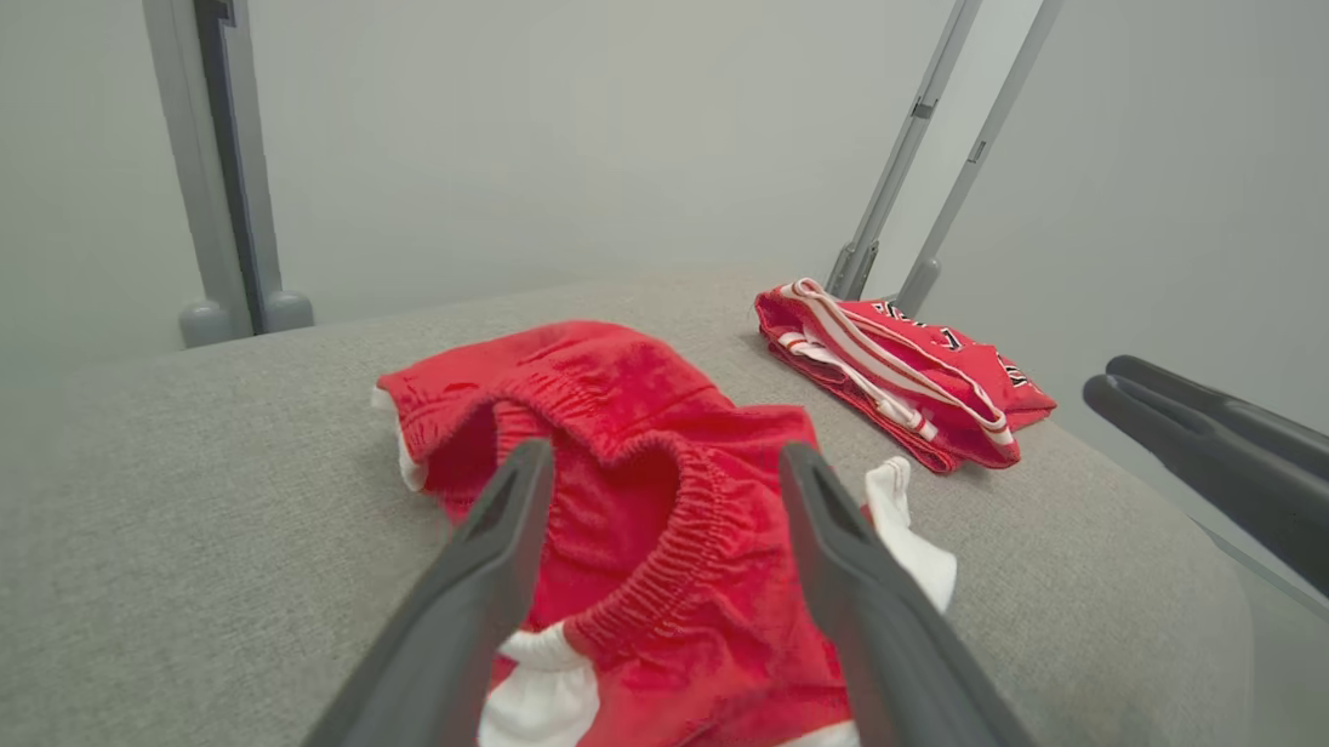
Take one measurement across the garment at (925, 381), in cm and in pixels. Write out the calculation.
Real span ≈ 17.1 cm
Opposite edges: (792, 282), (1019, 451)
Span in pixels = sqrt((1019 - 792)^2 + (451 - 282)^2) = 283 px
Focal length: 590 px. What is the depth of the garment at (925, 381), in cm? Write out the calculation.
Depth = focal length * real span / span in pixels = 590 * 17.1 / 283 = 35.7 cm
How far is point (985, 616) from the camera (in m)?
0.284
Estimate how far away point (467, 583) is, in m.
0.075
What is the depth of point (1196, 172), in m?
0.846
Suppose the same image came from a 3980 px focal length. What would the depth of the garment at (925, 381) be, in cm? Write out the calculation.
Depth = focal length * real span / span in pixels = 3980 * 17.1 / 283 = 240.5 cm
